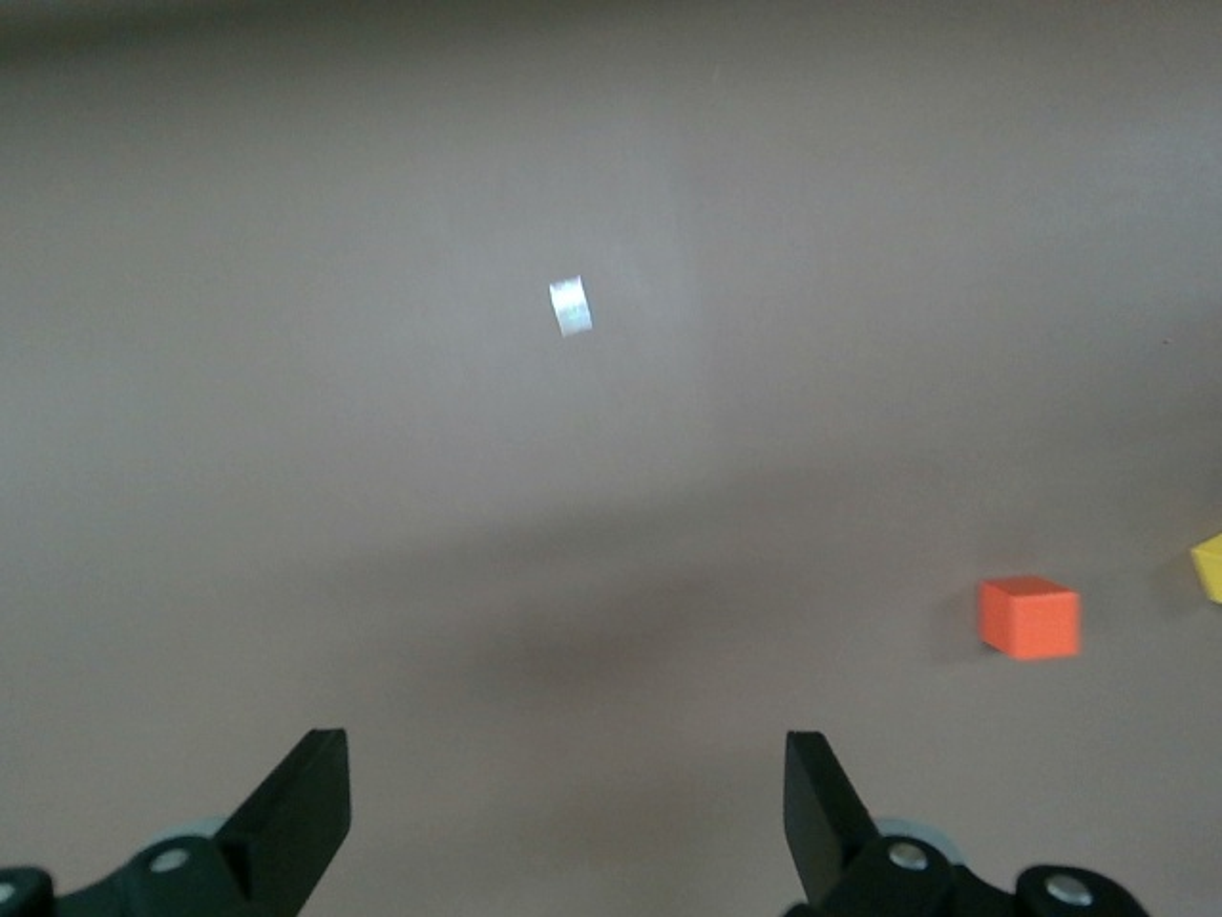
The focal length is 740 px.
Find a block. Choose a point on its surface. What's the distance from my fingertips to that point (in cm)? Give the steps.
Where the fingertips would meet: pixel (570, 746), depth ≈ 16.4 cm
Block: pixel (1028, 612), depth ≈ 54.7 cm
Forward = object depth − fingertip depth = 54.7 − 16.4 = 38.3 cm
Right of the fingertips ≈ 31.6 cm
Down from the fingertips ≈ 4.6 cm
Total distance = √(forward² + right² + down²) = √(38.3² + 31.6² + 4.6²) = 49.9 cm
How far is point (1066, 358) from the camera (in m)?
0.577
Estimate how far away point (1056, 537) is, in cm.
59.3
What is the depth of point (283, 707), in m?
0.570
